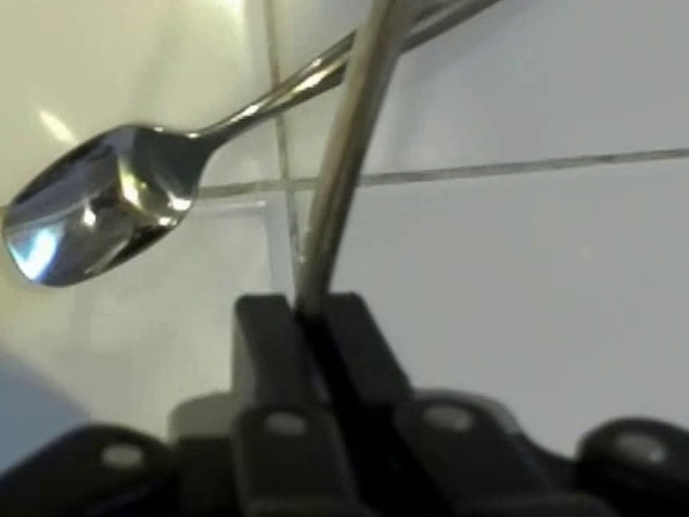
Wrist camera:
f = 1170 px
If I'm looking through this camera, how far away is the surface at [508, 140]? Looking through the camera, the surface at [508, 140] is about 28.2 cm away.
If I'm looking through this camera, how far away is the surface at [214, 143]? Looking through the camera, the surface at [214, 143] is about 27.9 cm away.
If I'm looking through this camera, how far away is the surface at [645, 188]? Looking through the camera, the surface at [645, 188] is about 28.5 cm away.
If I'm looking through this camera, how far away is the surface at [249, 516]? Looking through the camera, the surface at [249, 516] is about 10.5 cm away.
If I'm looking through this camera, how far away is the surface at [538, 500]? Looking through the camera, the surface at [538, 500] is about 11.2 cm away.
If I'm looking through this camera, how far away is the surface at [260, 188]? Looking through the camera, the surface at [260, 188] is about 28.5 cm away.
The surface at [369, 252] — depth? The range from the camera to the surface at [369, 252] is 28.9 cm.
